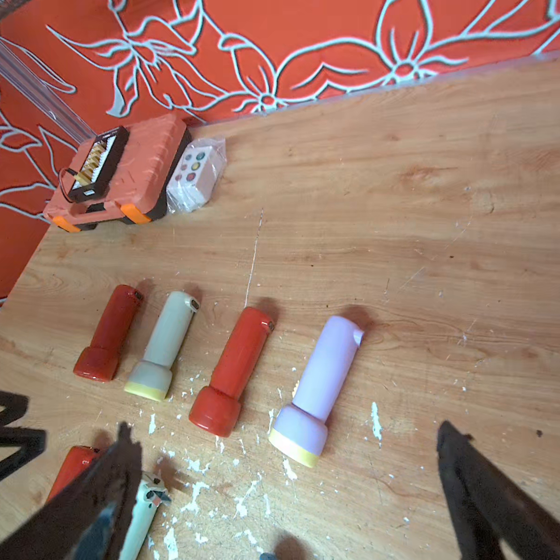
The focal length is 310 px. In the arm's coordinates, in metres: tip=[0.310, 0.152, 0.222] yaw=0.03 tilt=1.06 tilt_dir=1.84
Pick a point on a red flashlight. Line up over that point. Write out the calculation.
Red flashlight: pixel (214, 409)
Going straight down, the gripper lands at: (387, 470)
Gap right in the picture: about -0.150 m
Gap up in the picture: about 0.046 m
Picture right, in the arm's axes = (cos(yaw), sin(yaw)) = (cos(0.03), sin(0.03)) = (1.000, 0.030)
Picture up, in the arm's axes = (-sin(yaw), cos(yaw)) = (-0.030, 1.000)
Move = gap right * picture right + gap up * picture up = -0.150 * (1.000, 0.030) + 0.046 * (-0.030, 1.000) = (-0.151, 0.042) m
New position = tip + move = (0.310, 0.152) + (-0.151, 0.042) = (0.159, 0.194) m
Length of the move = sqrt((-0.151)^2 + 0.042^2) = 0.157 m
Lined up already (within 0.02 m)? 0.157 >= 0.02, so no
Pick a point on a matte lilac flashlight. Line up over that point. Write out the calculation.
Matte lilac flashlight: pixel (298, 434)
Going straight down, the gripper lands at: (387, 470)
Gap right in the picture: about -0.062 m
Gap up in the picture: about 0.023 m
Picture right, in the arm's axes = (cos(yaw), sin(yaw)) = (cos(0.03), sin(0.03)) = (1.000, 0.030)
Picture up, in the arm's axes = (-sin(yaw), cos(yaw)) = (-0.030, 1.000)
Move = gap right * picture right + gap up * picture up = -0.062 * (1.000, 0.030) + 0.023 * (-0.030, 1.000) = (-0.063, 0.021) m
New position = tip + move = (0.310, 0.152) + (-0.063, 0.021) = (0.247, 0.173) m
Length of the move = sqrt((-0.063)^2 + 0.021^2) = 0.066 m
Lined up already (within 0.02 m)? 0.066 >= 0.02, so no
